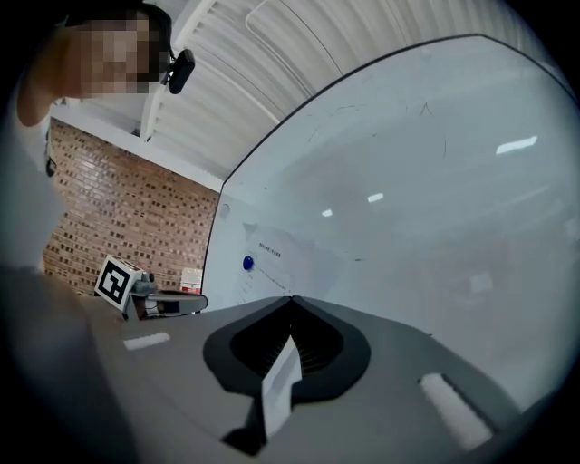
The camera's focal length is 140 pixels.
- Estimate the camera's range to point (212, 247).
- Somewhere near 1.6 feet.
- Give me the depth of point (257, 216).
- Somewhere near 1.0 feet.
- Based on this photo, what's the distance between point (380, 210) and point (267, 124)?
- Roughly 5.5 feet.
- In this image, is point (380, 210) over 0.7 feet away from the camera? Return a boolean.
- False
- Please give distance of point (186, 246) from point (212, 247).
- Looks like 4.7 feet.
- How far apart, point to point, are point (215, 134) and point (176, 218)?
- I'd say 3.8 feet.
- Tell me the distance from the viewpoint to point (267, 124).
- Depth: 4.2 feet.
